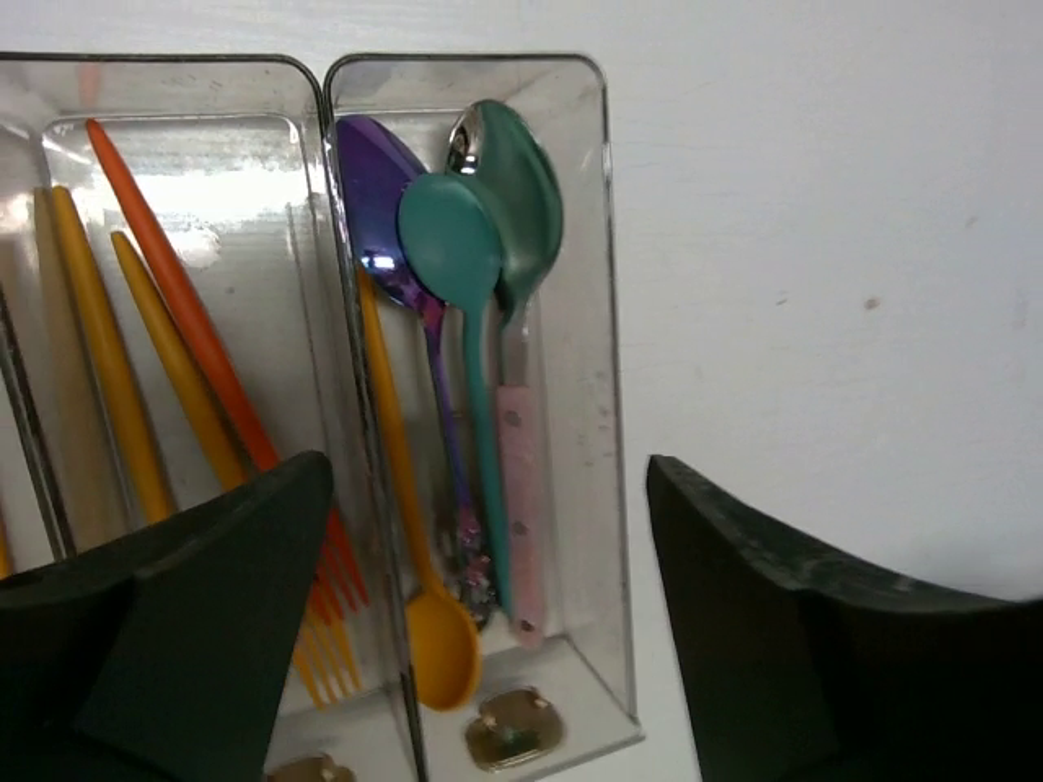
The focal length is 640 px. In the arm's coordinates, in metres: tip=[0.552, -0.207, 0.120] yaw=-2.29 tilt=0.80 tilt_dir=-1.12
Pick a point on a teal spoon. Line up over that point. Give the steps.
Teal spoon: pixel (447, 228)
Spot straight below the gripper: (403, 405)
Gap right in the image: about 0.012 m
Gap up in the image: about 0.061 m
Image right, in the arm's axes = (cos(yaw), sin(yaw)) = (cos(-2.29), sin(-2.29)) = (-0.659, -0.752)
Image up, in the arm's axes = (-sin(yaw), cos(yaw)) = (0.752, -0.659)
Move = gap right * image right + gap up * image up = 0.012 * (-0.659, -0.752) + 0.061 * (0.752, -0.659) = (0.038, -0.049) m
Target = tip + move = (0.552, -0.207) + (0.038, -0.049) = (0.590, -0.256) m
Length of the move = sqrt(0.038^2 + (-0.049)^2) = 0.062 m
Lined up before the move (within 0.02 m)? 0.062 >= 0.02, so no
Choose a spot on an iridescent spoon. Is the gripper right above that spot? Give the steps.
Iridescent spoon: pixel (378, 163)
Spot straight below the gripper: (403, 405)
Gap right in the image: about -0.008 m
Gap up in the image: about 0.082 m
Image right, in the arm's axes = (cos(yaw), sin(yaw)) = (cos(-2.29), sin(-2.29)) = (-0.659, -0.752)
Image up, in the arm's axes = (-sin(yaw), cos(yaw)) = (0.752, -0.659)
Move = gap right * image right + gap up * image up = -0.008 * (-0.659, -0.752) + 0.082 * (0.752, -0.659) = (0.067, -0.048) m
Target = tip + move = (0.552, -0.207) + (0.067, -0.048) = (0.619, -0.255) m
Length of the move = sqrt(0.067^2 + (-0.048)^2) = 0.082 m
Lined up (within 0.02 m)? 0.082 >= 0.02, so no
